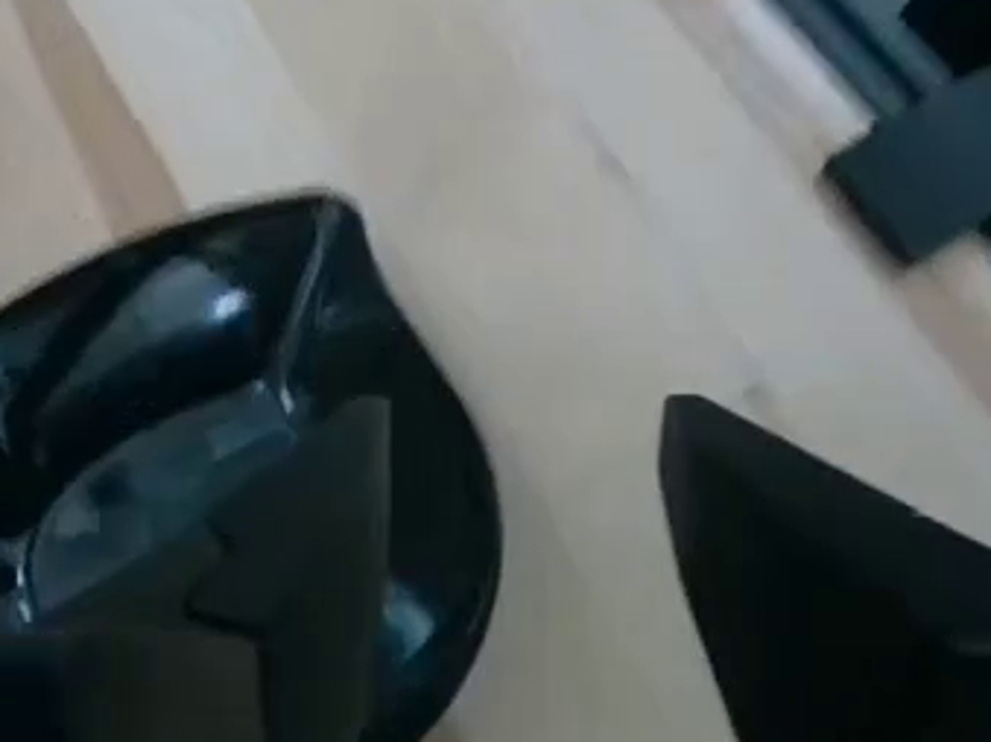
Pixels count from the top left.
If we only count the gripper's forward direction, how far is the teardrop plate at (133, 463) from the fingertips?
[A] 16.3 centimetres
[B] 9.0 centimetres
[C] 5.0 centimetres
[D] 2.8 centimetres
[D]

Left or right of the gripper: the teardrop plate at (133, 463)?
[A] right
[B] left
[B]

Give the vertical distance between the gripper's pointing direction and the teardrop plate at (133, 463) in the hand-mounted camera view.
1.9 centimetres down

